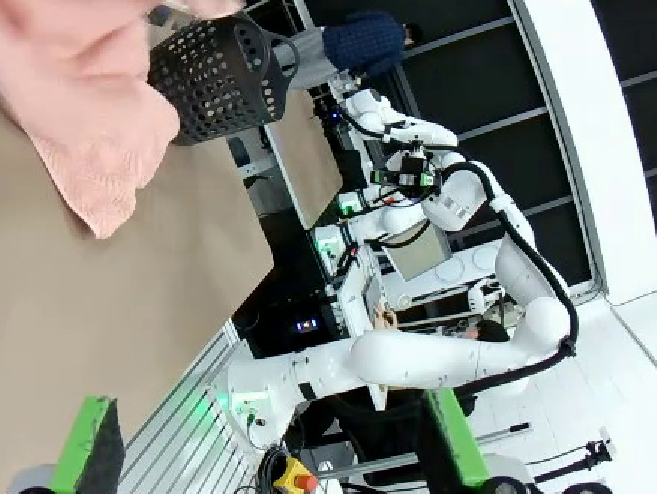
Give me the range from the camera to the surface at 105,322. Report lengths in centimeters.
The camera is 61.4 cm from the surface at 105,322.
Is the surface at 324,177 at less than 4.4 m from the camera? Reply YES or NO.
YES
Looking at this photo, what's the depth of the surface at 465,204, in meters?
1.211 m, roughly.
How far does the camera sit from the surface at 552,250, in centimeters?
Roughly 462.9 cm from the viewpoint.
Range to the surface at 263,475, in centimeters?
It's about 114.2 cm away.
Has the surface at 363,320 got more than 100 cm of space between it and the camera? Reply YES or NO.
YES
